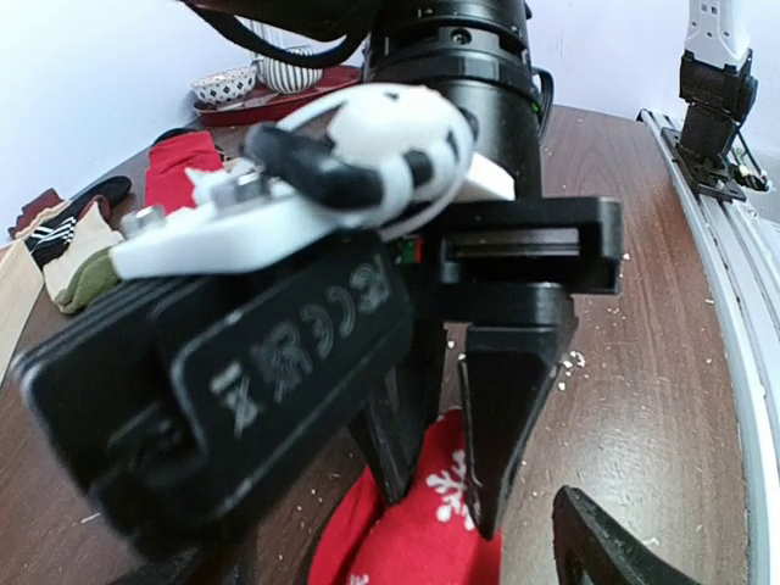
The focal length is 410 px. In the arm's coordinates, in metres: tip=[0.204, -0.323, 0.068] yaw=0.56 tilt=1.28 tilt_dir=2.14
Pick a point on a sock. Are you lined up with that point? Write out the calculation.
Sock: at (423, 541)
Spot straight below the gripper: (405, 513)
Gap right in the picture ≈ 0.004 m
Gap up in the picture ≈ -0.001 m
Picture right, in the arm's axes = (cos(yaw), sin(yaw)) = (cos(0.56), sin(0.56)) = (0.847, 0.531)
Picture up, in the arm's axes = (-sin(yaw), cos(yaw)) = (-0.531, 0.847)
Move = gap right * picture right + gap up * picture up = 0.004 * (0.847, 0.531) + (-0.001) * (-0.531, 0.847) = (0.004, 0.001) m
Target = tip + move = (0.204, -0.323) + (0.004, 0.001) = (0.208, -0.322) m
Length of the move = sqrt(0.004^2 + 0.001^2) = 0.004 m
Lined up (within 0.02 m)? 0.004 < 0.02, so yes
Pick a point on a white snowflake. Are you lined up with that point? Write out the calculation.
White snowflake: at (451, 486)
Spot straight below the gripper: (405, 513)
Gap right in the picture ≈ 0.013 m
Gap up in the picture ≈ 0.015 m
Picture right, in the arm's axes = (cos(yaw), sin(yaw)) = (cos(0.56), sin(0.56)) = (0.847, 0.531)
Picture up, in the arm's axes = (-sin(yaw), cos(yaw)) = (-0.531, 0.847)
Move = gap right * picture right + gap up * picture up = 0.013 * (0.847, 0.531) + 0.015 * (-0.531, 0.847) = (0.003, 0.020) m
Target = tip + move = (0.204, -0.323) + (0.003, 0.020) = (0.207, -0.303) m
Length of the move = sqrt(0.003^2 + 0.020^2) = 0.02022 m
Lined up (within 0.02 m)? 0.02022 >= 0.02, so no
